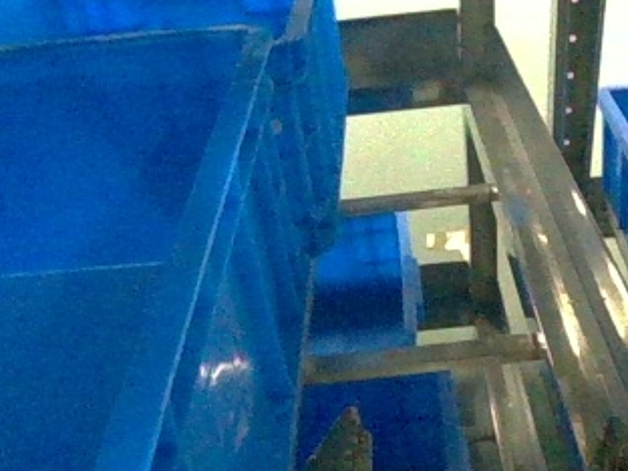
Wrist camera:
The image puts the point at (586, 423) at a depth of 43.9 cm.
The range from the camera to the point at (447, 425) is 75.7 cm.
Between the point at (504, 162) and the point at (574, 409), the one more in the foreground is the point at (574, 409).
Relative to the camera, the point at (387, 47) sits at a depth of 90.6 cm.
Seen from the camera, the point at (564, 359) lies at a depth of 49.0 cm.
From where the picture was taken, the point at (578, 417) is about 44.6 cm away.
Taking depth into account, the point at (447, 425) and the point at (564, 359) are 28.8 cm apart.
